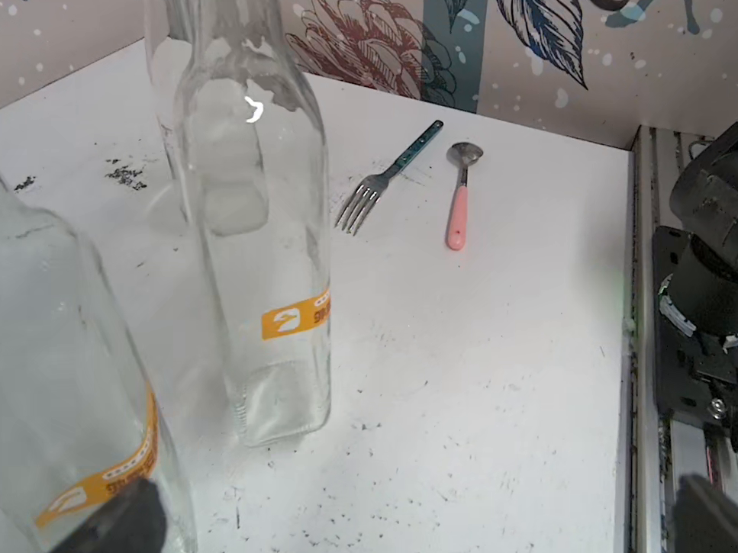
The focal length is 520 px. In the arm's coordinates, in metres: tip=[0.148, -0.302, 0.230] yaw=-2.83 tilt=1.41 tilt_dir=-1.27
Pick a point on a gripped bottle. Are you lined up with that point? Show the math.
Gripped bottle: pixel (264, 200)
Spot straight below the gripper: below the image
Offset right in the image ~ -0.052 m
Offset up in the image ~ 0.105 m
Image right, in the arm's axes = (cos(yaw), sin(yaw)) = (cos(-2.83), sin(-2.83)) = (-0.952, -0.307)
Image up, in the arm's axes = (-sin(yaw), cos(yaw)) = (0.307, -0.952)
Move = offset right * image right + offset up * image up = -0.052 * (-0.952, -0.307) + 0.105 * (0.307, -0.952) = (0.082, -0.084) m
New position = tip + move = (0.148, -0.302) + (0.082, -0.084) = (0.230, -0.386) m
Length of the move = sqrt(0.082**2 + (-0.084)**2) = 0.117 m
Lined up (within 0.02 m)? 0.117 >= 0.02, so no
